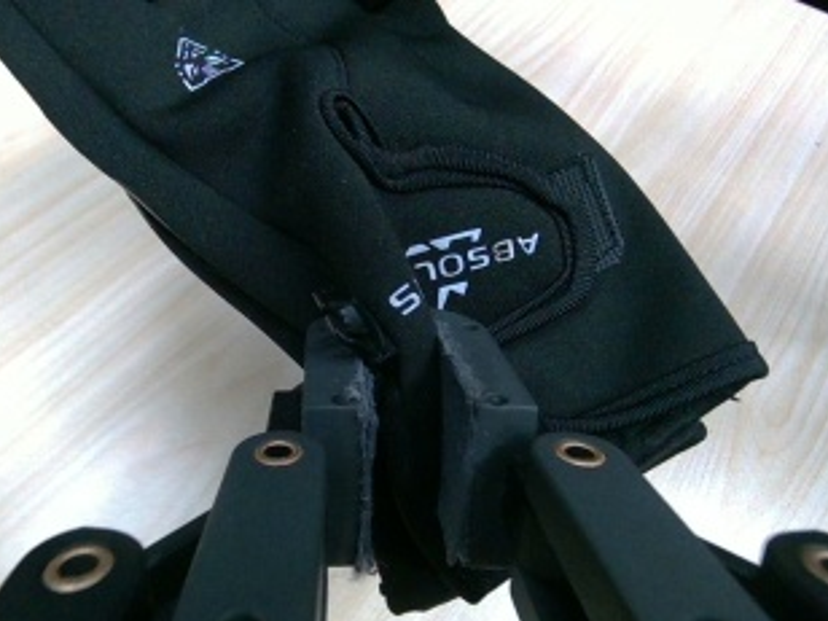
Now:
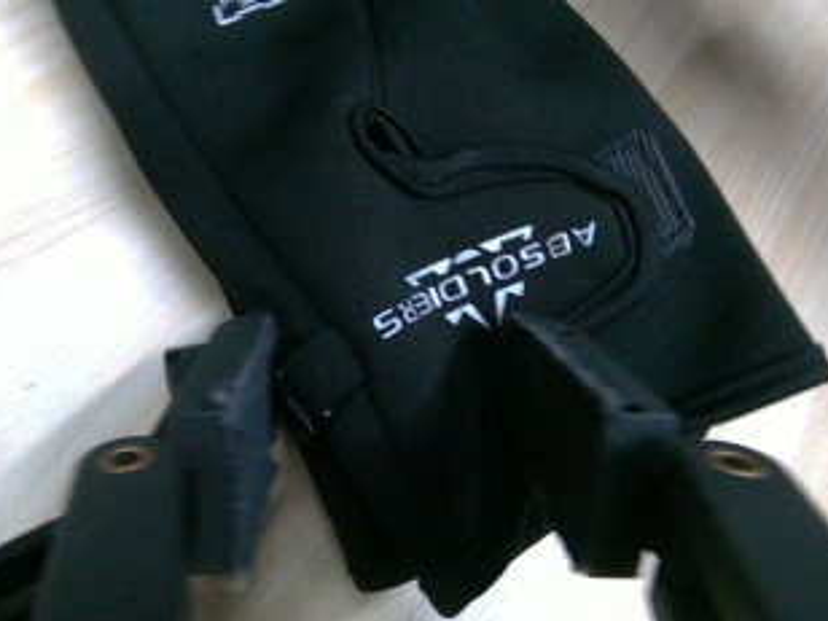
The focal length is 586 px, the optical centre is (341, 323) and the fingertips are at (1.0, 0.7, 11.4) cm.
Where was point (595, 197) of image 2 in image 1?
[539, 209]
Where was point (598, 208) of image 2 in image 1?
[541, 219]
